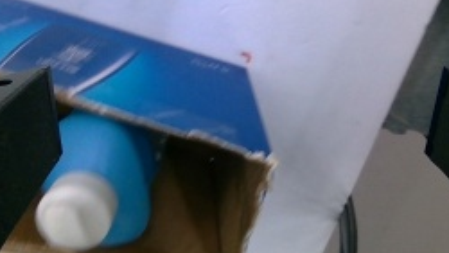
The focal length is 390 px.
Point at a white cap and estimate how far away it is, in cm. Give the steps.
Pixel: (78, 207)
Edges: (59, 246), (95, 174)
Apparent span = sqrt((95 - 59)**2 + (246 - 174)**2) = 80 px
Physical span ~ 3.6 cm
Distance = focal length * physical span / apparent span = 390 * 3.6 / 80 = 17.6 cm
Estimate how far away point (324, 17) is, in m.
0.339
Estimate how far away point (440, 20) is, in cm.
42.6
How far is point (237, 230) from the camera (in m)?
0.229
